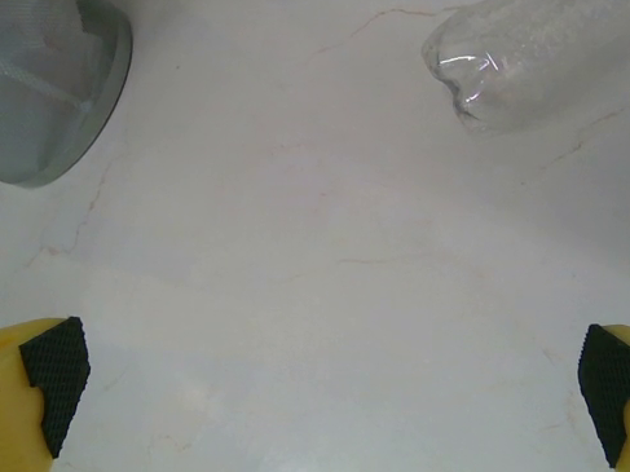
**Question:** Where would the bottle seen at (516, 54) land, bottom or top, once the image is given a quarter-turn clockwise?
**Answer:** Bottom

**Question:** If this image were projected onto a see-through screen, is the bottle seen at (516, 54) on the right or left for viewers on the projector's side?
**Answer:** Right

